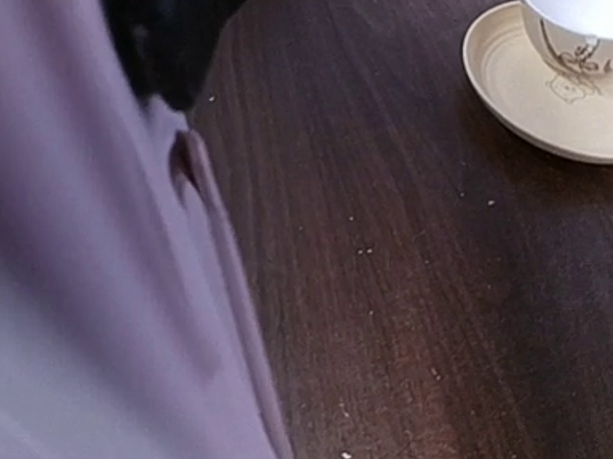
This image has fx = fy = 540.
[request] The surface at (x=436, y=392) is how far from the surface at (x=449, y=198)?
A: 5.5 in B: 12.0 in C: 2.5 in
[reply] A
[request] The surface at (x=359, y=354) is how far from the surface at (x=225, y=104)?
A: 21.9 in B: 14.5 in C: 9.6 in
[reply] C
[request] The surface at (x=288, y=128) is how far from the surface at (x=593, y=439)?
A: 7.7 in B: 12.2 in C: 4.9 in
[reply] B
[request] Could you estimate how far the surface at (x=593, y=439) is from the camera?
A: 10.5 in B: 16.3 in C: 25.2 in D: 6.7 in
[reply] A
[request] What's the distance to the surface at (x=436, y=392) from the camera position?
A: 8.2 in B: 11.6 in
[reply] B
[request] Depth-wise, the surface at (x=225, y=104) or the surface at (x=449, y=198): which comes first?
A: the surface at (x=449, y=198) B: the surface at (x=225, y=104)
[reply] A
[request] Depth reading at the surface at (x=359, y=354)?
A: 17.6 in B: 25.3 in C: 36.2 in D: 12.3 in
[reply] D
[request] How far is the surface at (x=573, y=295) from where the picture was taken?
A: 12.5 in B: 5.9 in C: 26.4 in
[reply] A
